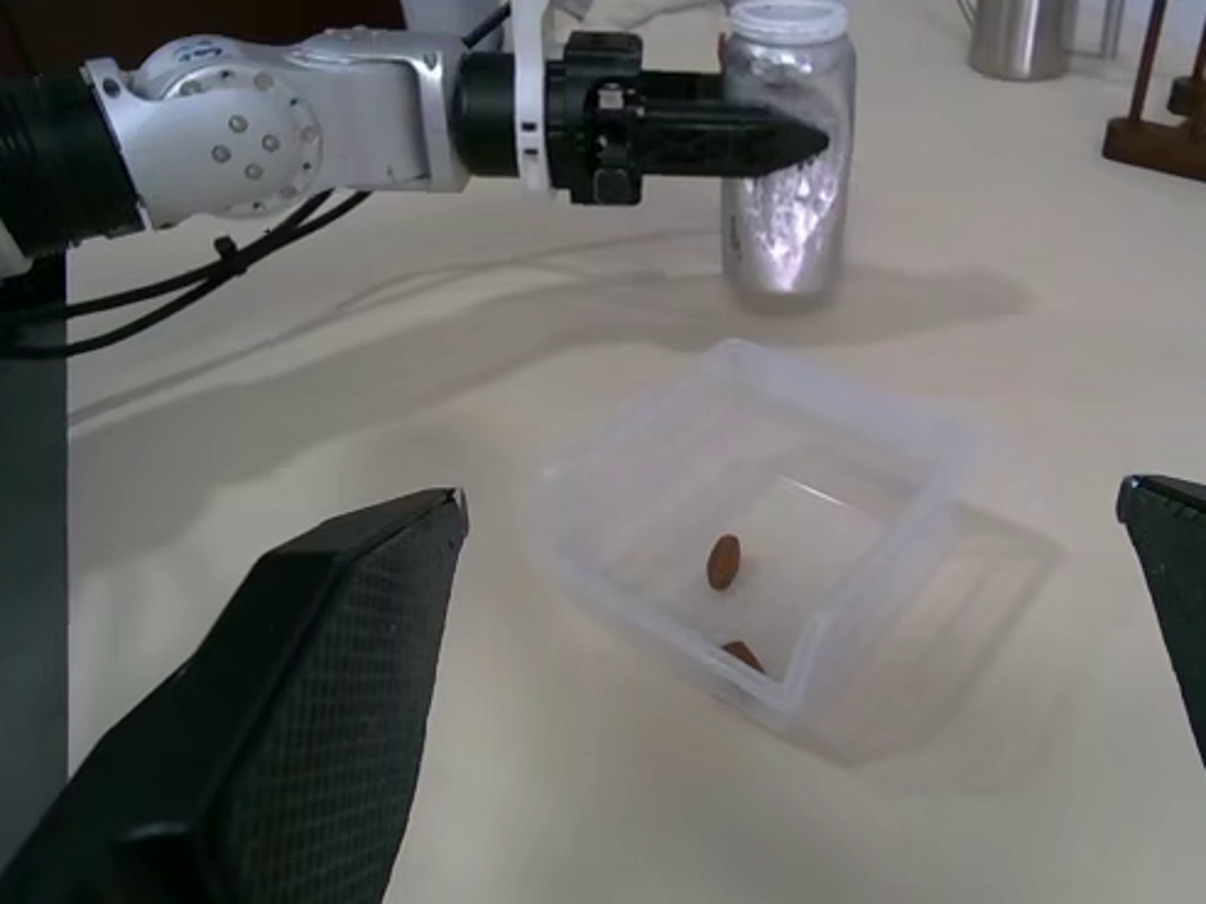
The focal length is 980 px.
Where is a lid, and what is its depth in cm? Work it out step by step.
Location: (775, 23)
Edges: (731, 23), (846, 23)
Apparent size = 846 − 731 = 115 px
Real size ≈ 4.3 cm
Depth = focal length × real size ÷ apparent size = 980 × 4.3 ÷ 115 = 36.6 cm
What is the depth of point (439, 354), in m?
0.43
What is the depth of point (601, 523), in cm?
33.7
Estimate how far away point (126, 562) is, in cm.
32.7
